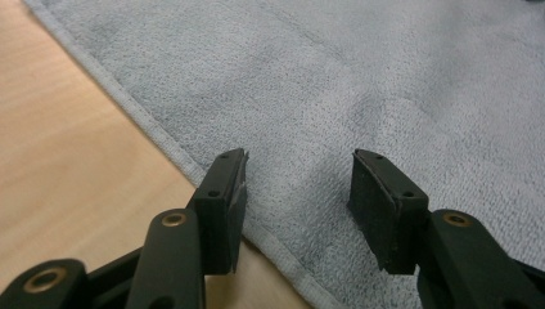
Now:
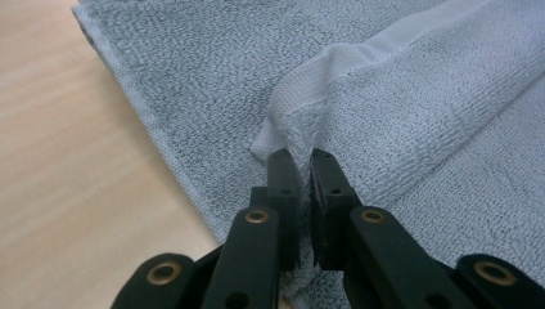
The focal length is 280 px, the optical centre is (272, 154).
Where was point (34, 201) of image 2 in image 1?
out of view
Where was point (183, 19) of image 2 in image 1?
out of view
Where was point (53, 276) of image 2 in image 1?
out of view
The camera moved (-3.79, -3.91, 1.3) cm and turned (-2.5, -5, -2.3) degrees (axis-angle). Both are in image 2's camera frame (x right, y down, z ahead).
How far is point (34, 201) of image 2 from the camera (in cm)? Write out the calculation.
Match in image 1: out of view, so can't triangulate
Depth by eye ≈ 10.9 cm
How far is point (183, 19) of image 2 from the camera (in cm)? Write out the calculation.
Match in image 1: out of view, so can't triangulate
Depth by eye ≈ 14.8 cm
